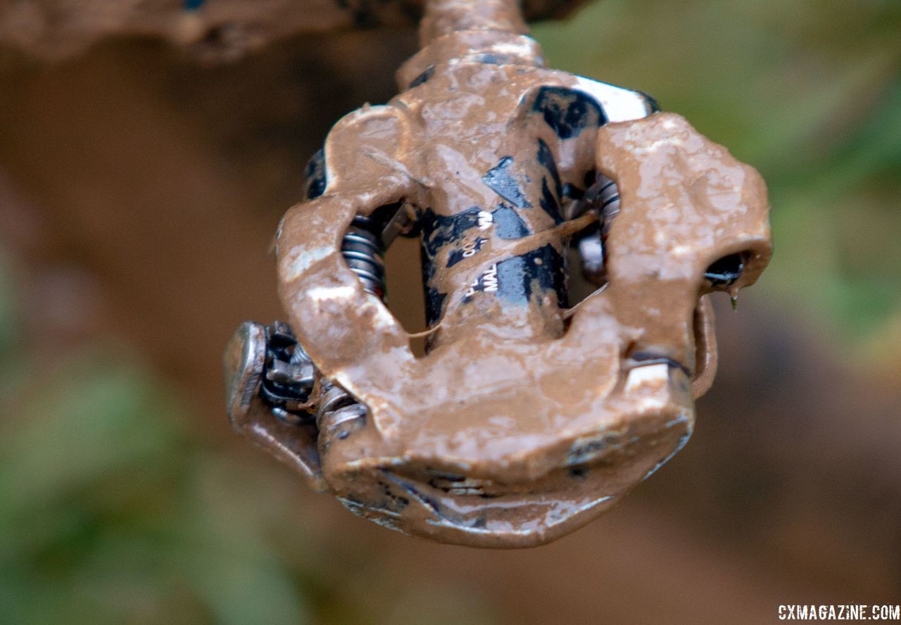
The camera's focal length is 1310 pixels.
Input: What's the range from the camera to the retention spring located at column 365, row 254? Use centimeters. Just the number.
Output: 18.5
